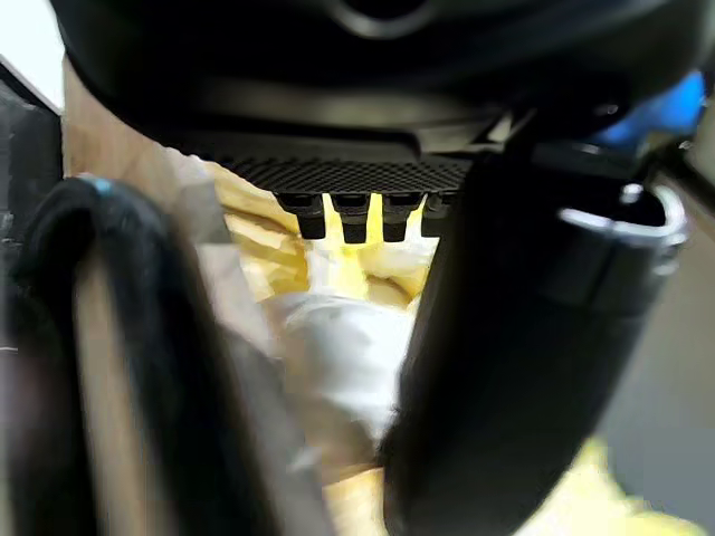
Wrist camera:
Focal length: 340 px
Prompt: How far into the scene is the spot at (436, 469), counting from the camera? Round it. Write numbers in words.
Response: six centimetres

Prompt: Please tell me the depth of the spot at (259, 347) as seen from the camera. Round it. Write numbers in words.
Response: seven centimetres

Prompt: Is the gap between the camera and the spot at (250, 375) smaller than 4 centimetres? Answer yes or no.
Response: no

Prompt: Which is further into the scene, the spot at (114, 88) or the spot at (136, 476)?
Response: the spot at (136, 476)

